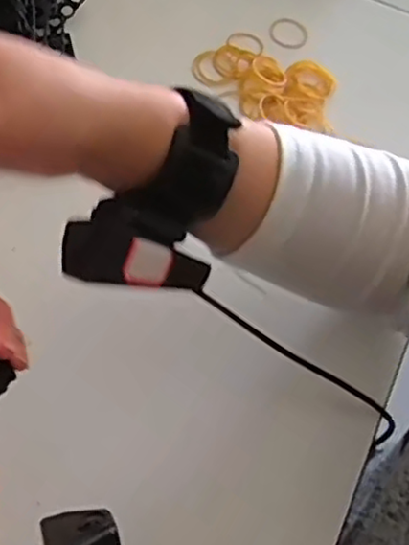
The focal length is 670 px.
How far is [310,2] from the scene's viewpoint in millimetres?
577

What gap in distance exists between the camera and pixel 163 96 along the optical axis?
284 millimetres

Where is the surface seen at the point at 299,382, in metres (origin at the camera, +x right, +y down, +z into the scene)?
(0.053, 0.060, 0.422)

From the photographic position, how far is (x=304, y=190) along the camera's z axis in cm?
33.1

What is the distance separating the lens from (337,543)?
1.350 feet

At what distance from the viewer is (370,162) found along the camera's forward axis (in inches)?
13.67

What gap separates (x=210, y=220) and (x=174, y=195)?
0.025 metres

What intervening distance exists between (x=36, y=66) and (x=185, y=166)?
0.078 meters

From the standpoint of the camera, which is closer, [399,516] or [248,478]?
[399,516]

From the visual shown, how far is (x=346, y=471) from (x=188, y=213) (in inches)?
7.55

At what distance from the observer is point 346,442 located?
0.418 metres

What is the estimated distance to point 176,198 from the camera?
30.2 centimetres

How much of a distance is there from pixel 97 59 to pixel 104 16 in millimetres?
39

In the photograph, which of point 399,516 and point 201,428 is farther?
point 201,428

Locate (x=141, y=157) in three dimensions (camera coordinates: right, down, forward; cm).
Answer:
(-2.7, -5.0, 28.6)

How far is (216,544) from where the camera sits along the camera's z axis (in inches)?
16.34

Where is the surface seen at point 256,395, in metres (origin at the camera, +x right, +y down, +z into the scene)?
(0.028, 0.069, 0.426)

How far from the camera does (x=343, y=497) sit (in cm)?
41.5
